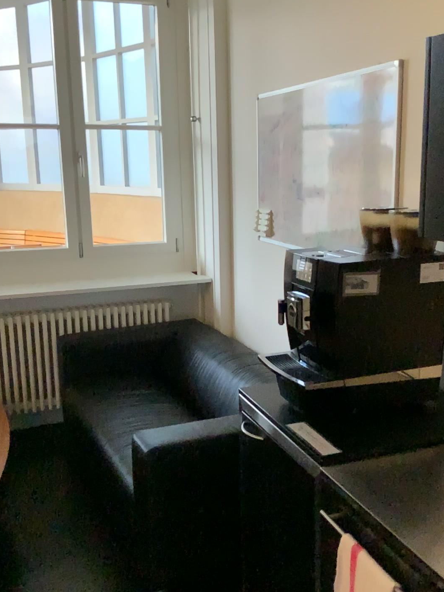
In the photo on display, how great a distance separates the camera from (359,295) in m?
1.78

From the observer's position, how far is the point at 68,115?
158 inches

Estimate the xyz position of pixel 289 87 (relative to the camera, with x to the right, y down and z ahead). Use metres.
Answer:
(0.29, -0.90, 2.89)

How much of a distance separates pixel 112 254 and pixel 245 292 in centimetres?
113

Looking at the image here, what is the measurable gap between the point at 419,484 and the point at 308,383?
467 mm

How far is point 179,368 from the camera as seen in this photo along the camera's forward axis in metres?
3.74

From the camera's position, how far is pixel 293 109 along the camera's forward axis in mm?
2880

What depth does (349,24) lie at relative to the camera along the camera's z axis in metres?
2.39

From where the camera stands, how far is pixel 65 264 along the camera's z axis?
4.16 m

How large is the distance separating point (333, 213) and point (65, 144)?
210 cm

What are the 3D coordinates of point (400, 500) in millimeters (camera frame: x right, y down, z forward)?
(383, 440, 1428)

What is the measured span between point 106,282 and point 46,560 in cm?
172

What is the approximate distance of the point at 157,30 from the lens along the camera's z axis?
4.24m

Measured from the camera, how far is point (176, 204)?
14.3 ft

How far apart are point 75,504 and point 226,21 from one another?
2.57 m

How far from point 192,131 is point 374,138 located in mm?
1987

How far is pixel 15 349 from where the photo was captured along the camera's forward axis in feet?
13.2

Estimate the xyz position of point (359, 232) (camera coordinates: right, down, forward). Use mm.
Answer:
(496, -229, 2401)
